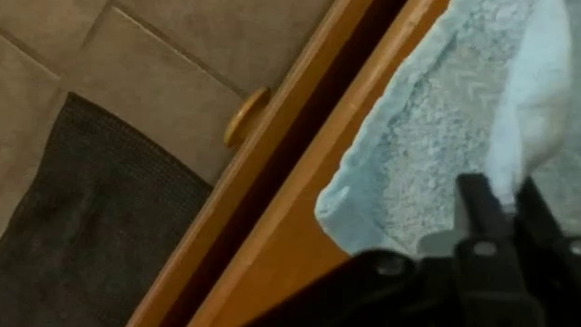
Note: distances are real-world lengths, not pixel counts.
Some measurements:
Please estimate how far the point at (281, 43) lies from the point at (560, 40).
~105.7 centimetres.

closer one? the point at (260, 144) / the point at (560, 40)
The point at (560, 40).

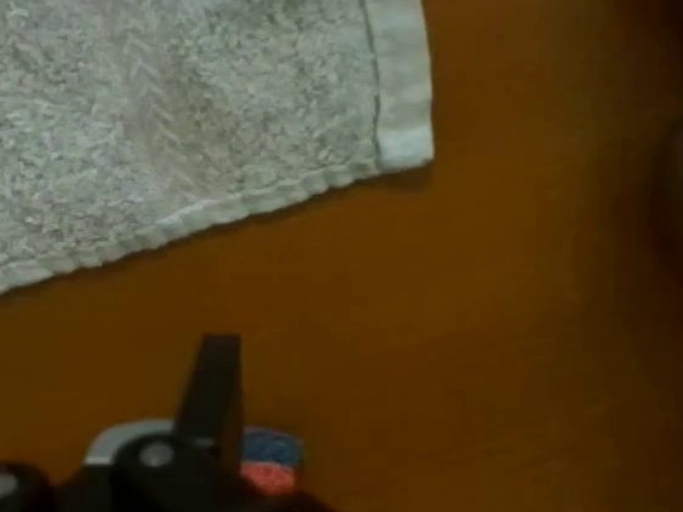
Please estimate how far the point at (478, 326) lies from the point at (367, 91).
~7.7 centimetres.

